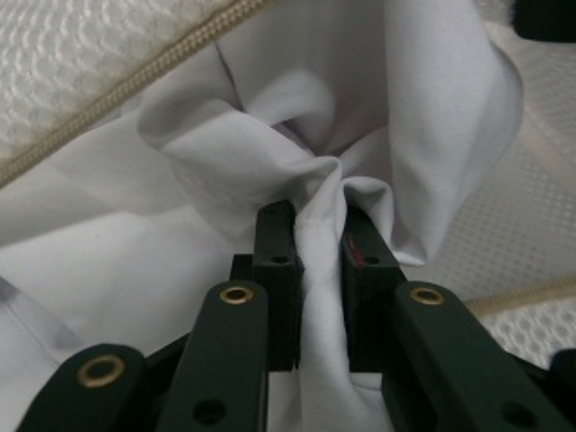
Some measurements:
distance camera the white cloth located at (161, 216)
Roughly 136 mm.
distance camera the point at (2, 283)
Roughly 110 mm.
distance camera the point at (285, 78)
Roughly 98 mm.
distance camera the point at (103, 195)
Roughly 140 mm.
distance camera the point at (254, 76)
Roughly 98 mm.
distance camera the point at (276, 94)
Roughly 99 mm.
